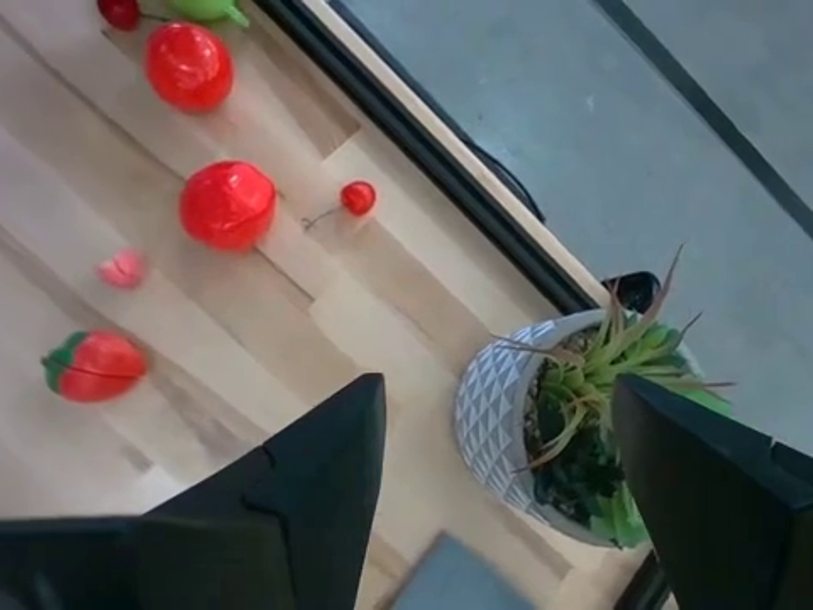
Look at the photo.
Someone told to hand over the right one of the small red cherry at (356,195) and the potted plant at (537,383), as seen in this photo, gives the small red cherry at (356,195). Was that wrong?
yes

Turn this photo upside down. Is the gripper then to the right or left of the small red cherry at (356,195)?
left

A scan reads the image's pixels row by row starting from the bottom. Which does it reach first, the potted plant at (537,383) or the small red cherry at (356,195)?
the potted plant

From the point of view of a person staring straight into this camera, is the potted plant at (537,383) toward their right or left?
left

